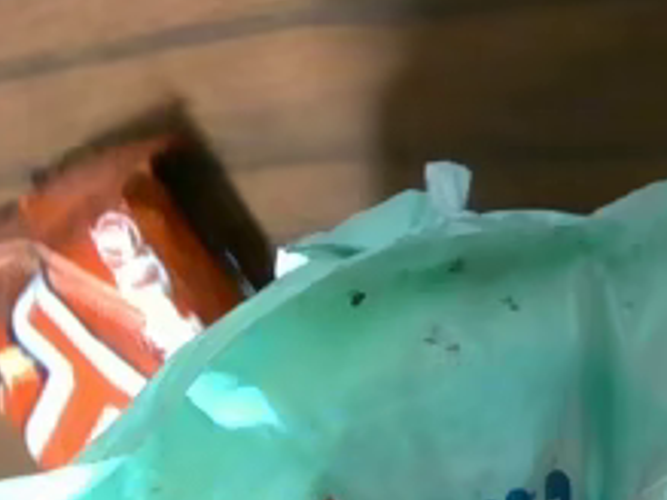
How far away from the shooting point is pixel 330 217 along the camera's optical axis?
134 mm

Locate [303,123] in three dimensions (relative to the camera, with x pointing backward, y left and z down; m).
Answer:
(-0.130, 0.003, -0.016)

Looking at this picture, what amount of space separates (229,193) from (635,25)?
6.1 cm

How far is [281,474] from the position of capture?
87 mm

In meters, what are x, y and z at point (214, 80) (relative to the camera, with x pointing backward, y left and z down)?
(-0.135, 0.015, -0.022)

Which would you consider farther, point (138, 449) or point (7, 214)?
point (7, 214)

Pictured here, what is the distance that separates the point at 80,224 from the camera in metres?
0.138

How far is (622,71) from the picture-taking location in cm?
10.7

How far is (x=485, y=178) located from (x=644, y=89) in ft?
0.075

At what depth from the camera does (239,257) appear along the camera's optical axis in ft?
0.469

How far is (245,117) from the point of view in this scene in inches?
5.31

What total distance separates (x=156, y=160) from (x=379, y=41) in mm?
37

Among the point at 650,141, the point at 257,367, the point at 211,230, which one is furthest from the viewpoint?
the point at 211,230

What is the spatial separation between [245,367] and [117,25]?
0.069m

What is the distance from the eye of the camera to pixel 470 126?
0.390 feet

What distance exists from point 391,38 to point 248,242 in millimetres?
38

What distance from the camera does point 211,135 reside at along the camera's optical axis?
0.454ft

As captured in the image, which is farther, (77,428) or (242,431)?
(77,428)

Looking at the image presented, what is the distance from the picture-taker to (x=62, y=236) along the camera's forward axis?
141 millimetres

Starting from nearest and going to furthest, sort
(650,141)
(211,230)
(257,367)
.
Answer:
(257,367) < (650,141) < (211,230)

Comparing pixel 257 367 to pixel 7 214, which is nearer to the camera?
pixel 257 367

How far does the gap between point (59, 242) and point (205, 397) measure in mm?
59

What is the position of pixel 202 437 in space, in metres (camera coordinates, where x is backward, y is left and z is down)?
(-0.090, 0.011, 0.016)
